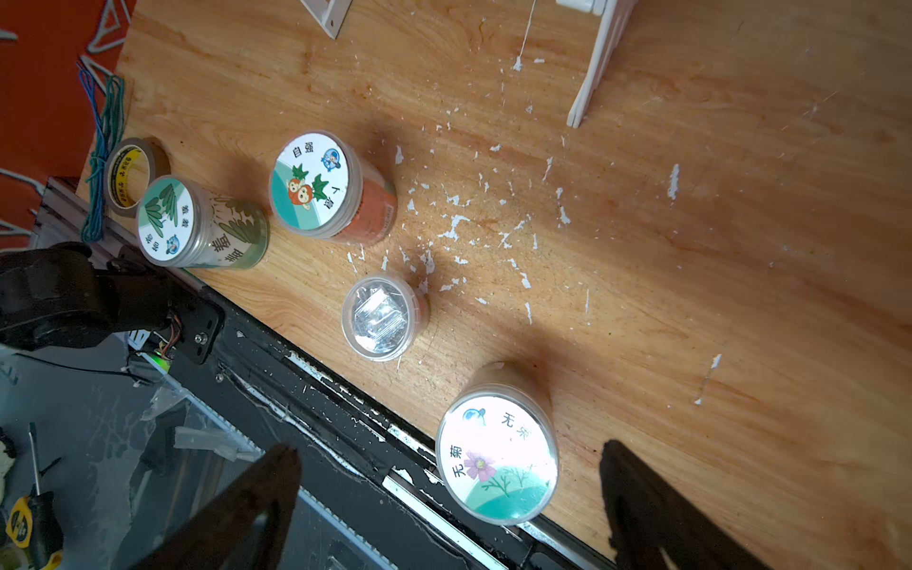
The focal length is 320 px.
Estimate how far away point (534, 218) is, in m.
0.30
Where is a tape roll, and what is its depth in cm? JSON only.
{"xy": [131, 149], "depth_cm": 43.0}
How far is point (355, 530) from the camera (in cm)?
33.7
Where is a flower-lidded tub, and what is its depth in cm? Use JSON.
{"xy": [495, 434], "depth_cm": 21.6}
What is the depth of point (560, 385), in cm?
28.7
